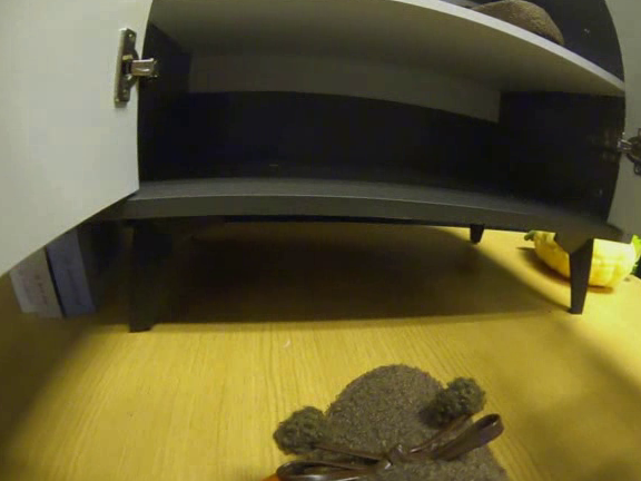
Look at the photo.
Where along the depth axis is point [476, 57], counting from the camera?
Somewhere near 0.347 m.
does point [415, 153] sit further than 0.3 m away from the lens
yes
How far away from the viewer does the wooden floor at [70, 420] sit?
That's 0.157 m.
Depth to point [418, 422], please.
Maybe 0.114 m.
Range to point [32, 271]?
0.254 m, roughly.
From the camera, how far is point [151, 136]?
0.297 m from the camera.
